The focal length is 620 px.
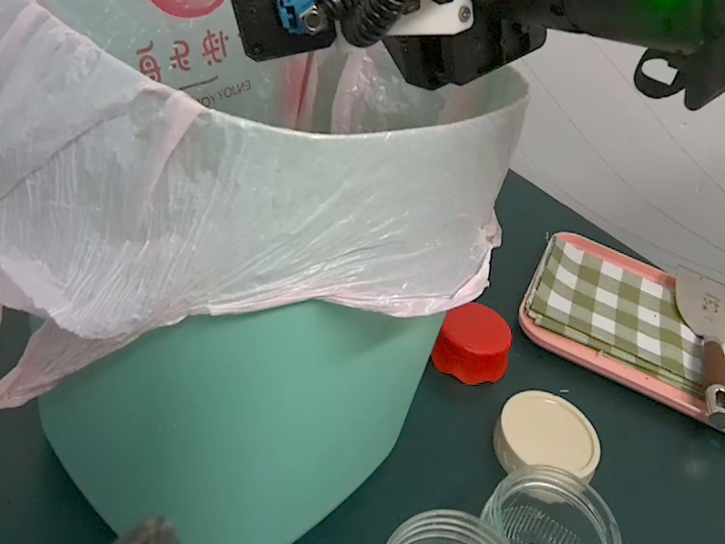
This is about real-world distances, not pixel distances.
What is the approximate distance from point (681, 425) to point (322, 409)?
14.53 inches

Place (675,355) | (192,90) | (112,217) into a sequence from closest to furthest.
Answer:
(112,217) < (192,90) < (675,355)

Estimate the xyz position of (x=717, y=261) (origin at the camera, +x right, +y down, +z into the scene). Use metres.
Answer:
(0.454, -0.011, 0.731)

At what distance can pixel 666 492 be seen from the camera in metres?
0.463

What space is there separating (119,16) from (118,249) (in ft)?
0.551

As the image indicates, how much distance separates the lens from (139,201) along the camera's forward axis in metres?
0.229

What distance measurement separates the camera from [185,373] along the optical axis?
0.893 ft

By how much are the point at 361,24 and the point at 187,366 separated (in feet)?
0.487

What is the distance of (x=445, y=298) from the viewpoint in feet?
0.874

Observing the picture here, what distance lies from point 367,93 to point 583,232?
473 millimetres

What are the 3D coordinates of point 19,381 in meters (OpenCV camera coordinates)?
(-0.145, 0.042, 0.316)

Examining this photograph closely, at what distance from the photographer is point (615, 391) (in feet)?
1.787

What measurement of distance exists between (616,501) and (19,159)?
16.47 inches

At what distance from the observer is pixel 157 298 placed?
233 mm

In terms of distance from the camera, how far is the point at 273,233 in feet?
0.748

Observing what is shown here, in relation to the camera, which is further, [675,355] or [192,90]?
[675,355]

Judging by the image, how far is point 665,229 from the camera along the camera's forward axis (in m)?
0.776

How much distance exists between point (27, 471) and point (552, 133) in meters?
0.716

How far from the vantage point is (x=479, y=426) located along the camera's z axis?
48.7 cm

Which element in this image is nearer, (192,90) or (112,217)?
(112,217)

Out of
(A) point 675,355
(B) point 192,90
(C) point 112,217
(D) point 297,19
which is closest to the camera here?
(D) point 297,19

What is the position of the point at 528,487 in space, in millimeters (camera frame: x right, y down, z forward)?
(101, 119, 373)
